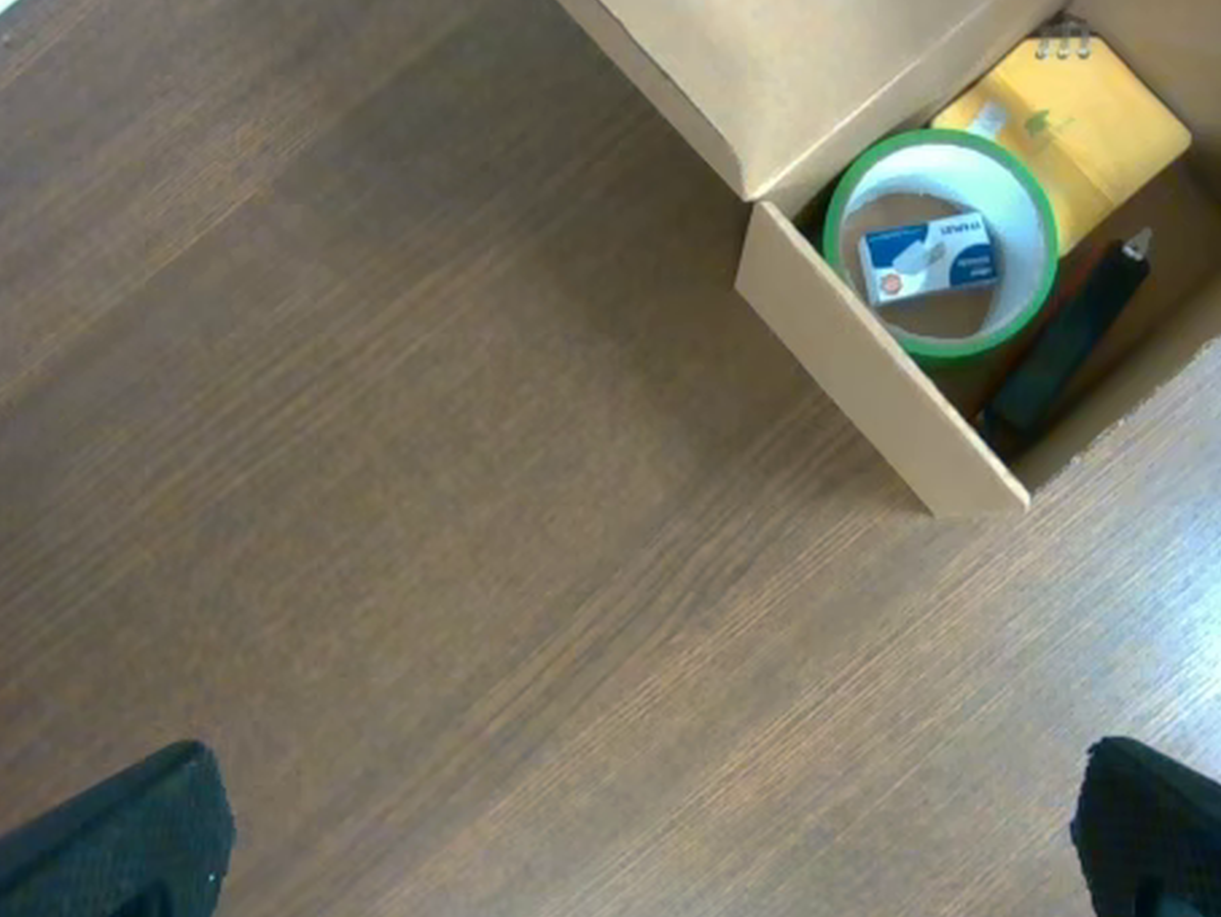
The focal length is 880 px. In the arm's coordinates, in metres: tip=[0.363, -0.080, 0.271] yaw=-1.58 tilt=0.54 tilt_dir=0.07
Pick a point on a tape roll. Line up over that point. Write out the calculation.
Tape roll: pixel (945, 165)
Going straight down, the gripper lands at: (690, 609)
Offset right in the picture ≈ 0.102 m
Offset up in the picture ≈ 0.182 m
Picture right, in the arm's axes = (cos(yaw), sin(yaw)) = (cos(-1.58), sin(-1.58)) = (-0.009, -1.000)
Picture up, in the arm's axes = (-sin(yaw), cos(yaw)) = (1.000, -0.009)
Move = offset right · picture right + offset up · picture up = 0.102 · (-0.009, -1.000) + 0.182 · (1.000, -0.009) = (0.181, -0.104) m
Goal = tip + move = (0.363, -0.080) + (0.181, -0.104) = (0.544, -0.184) m
Distance to move = √(0.181² + (-0.104)²) = 0.209 m
Lined up to begin with (within 0.02 m)? 0.209 ≥ 0.02, so no
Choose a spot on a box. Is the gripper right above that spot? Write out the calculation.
Box: pixel (802, 71)
Going straight down, the gripper lands at: (690, 609)
Offset right in the picture ≈ 0.037 m
Offset up in the picture ≈ 0.183 m
Picture right, in the arm's axes = (cos(yaw), sin(yaw)) = (cos(-1.58), sin(-1.58)) = (-0.009, -1.000)
Picture up, in the arm's axes = (-sin(yaw), cos(yaw)) = (1.000, -0.009)
Move = offset right · picture right + offset up · picture up = 0.037 · (-0.009, -1.000) + 0.183 · (1.000, -0.009) = (0.183, -0.039) m
Goal = tip + move = (0.363, -0.080) + (0.183, -0.039) = (0.546, -0.119) m
Distance to move = √(0.183² + (-0.039)²) = 0.187 m
Lined up (within 0.02 m)? 0.187 ≥ 0.02, so no
